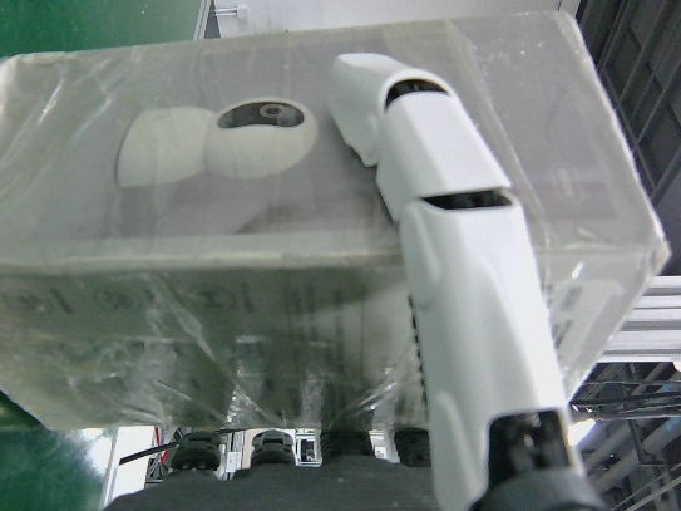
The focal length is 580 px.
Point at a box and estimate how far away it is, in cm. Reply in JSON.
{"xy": [188, 270], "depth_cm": 12.1}
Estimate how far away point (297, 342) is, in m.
0.139
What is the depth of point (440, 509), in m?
0.084
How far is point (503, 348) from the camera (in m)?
0.077
